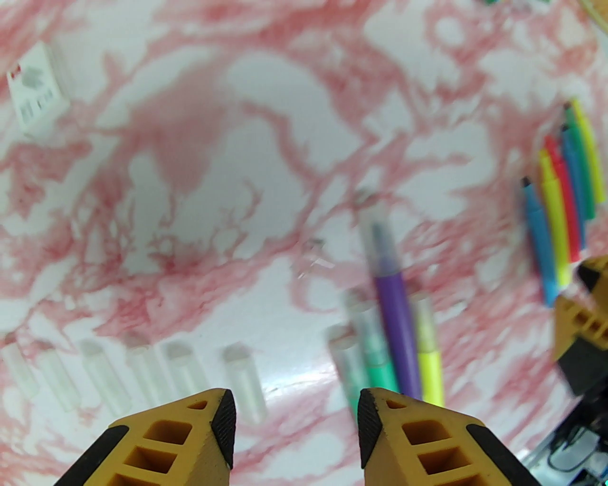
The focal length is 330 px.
> If the left and right halves of the photo were swapped, would the part of the small white box seen at [45, 98] end up in the left half?
No
> Sweeping sideways from the photo's centre, which direction gets you to the edge without ever passing the pen cap seen at [421, 301], right or left?
Left
